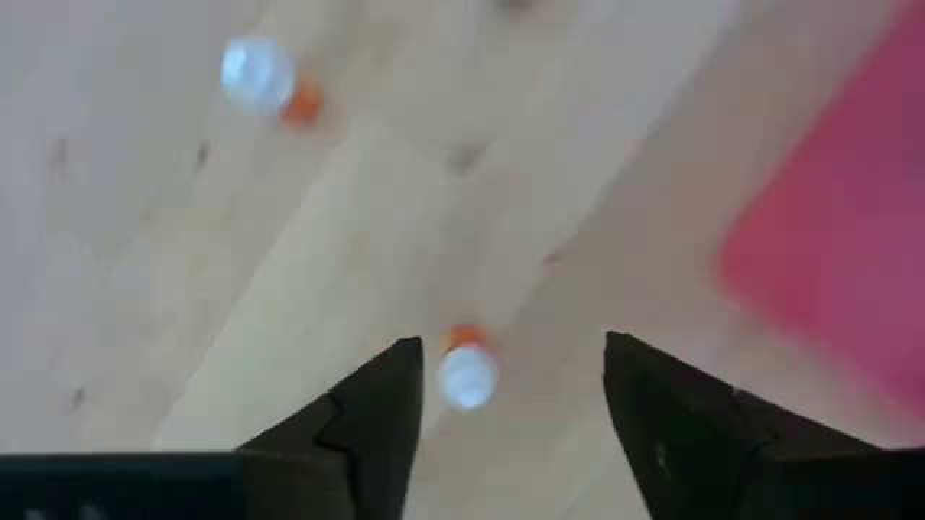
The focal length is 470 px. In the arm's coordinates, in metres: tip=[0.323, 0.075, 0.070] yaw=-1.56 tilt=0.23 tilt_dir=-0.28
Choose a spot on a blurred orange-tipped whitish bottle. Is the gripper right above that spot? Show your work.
Blurred orange-tipped whitish bottle: at (466, 370)
Spot straight below the gripper: (480, 289)
Offset right in the image ≈ -0.007 m
Offset up in the image ≈ -0.019 m
Image right, in the arm's axes = (cos(yaw), sin(yaw)) = (cos(-1.56), sin(-1.56)) = (0.011, -1.000)
Image up, in the arm's axes = (-sin(yaw), cos(yaw)) = (1.000, 0.011)
Move = offset right × image right + offset up × image up = -0.007 × (0.011, -1.000) + (-0.019) × (1.000, 0.011) = (-0.019, 0.007) m
Goal = tip + move = (0.323, 0.075) + (-0.019, 0.007) = (0.304, 0.082) m
Length of the move = √((-0.019)² + 0.007²) = 0.02025 m
Lined up (within 0.02 m)? 0.02025 ≥ 0.02, so no
